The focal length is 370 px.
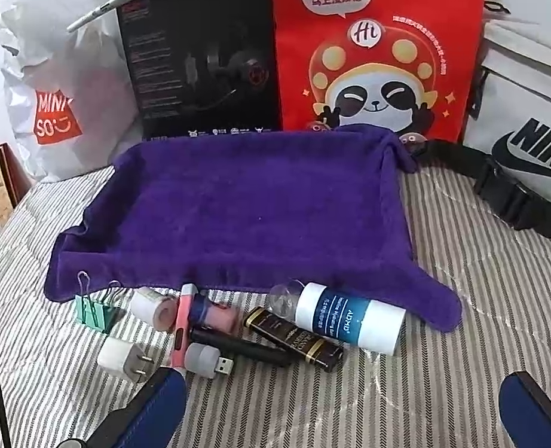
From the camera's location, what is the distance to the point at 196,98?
471 mm

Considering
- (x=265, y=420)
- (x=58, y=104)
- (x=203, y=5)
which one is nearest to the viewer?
(x=265, y=420)

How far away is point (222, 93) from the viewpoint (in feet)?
1.509

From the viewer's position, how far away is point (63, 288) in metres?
0.335

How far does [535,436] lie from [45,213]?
1.893 ft

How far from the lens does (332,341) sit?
0.867ft

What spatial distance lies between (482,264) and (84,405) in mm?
373

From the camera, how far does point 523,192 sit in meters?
0.306

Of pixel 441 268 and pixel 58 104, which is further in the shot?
pixel 58 104

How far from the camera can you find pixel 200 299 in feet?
0.888

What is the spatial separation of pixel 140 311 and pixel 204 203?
156 millimetres

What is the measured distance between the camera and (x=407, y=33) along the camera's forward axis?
34.7 cm

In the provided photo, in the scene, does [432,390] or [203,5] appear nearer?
[432,390]

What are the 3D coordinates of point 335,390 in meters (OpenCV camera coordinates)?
(0.039, 0.116, 0.235)

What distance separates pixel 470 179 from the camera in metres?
0.395

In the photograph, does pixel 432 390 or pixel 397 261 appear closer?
pixel 432 390

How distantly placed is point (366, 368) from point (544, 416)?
0.190m

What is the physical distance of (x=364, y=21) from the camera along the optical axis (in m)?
0.353

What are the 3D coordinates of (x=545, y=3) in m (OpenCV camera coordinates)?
(0.332, -0.312, 0.323)

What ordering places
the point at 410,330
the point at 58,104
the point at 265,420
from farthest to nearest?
the point at 58,104 > the point at 410,330 > the point at 265,420

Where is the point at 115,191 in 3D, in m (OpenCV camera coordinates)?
(-0.195, -0.043, 0.414)

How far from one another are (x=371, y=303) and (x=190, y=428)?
15.8 cm

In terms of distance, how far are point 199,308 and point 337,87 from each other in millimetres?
290
